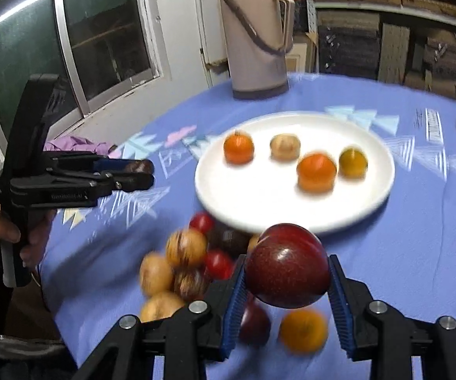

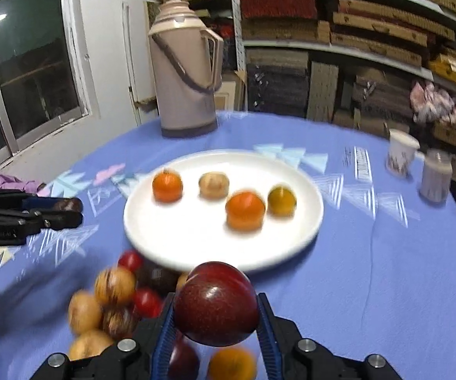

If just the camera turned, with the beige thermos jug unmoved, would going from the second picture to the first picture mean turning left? yes
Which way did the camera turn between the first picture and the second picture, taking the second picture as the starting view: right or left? left
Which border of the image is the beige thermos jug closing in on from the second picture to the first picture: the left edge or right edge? right edge
